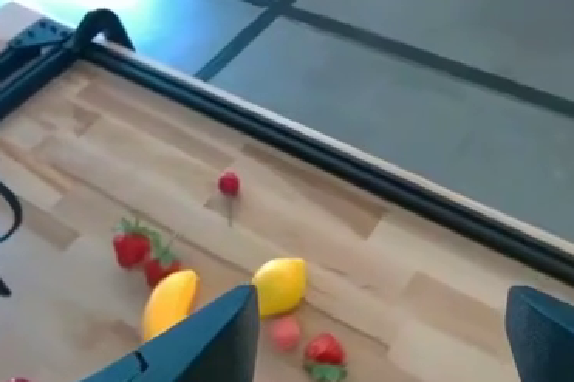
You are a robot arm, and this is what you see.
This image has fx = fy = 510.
the strawberry near x=325, y=351 lateral offset: 1.2 inches left
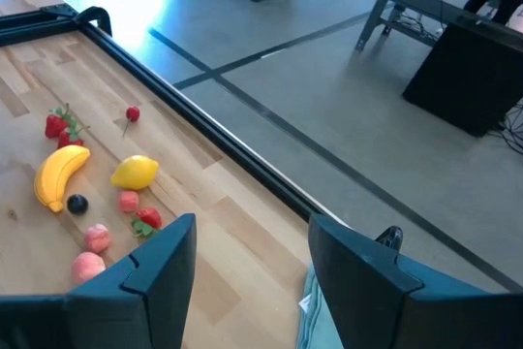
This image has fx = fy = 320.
the small red fruit near x=147, y=213 lateral offset: 4.2 inches left
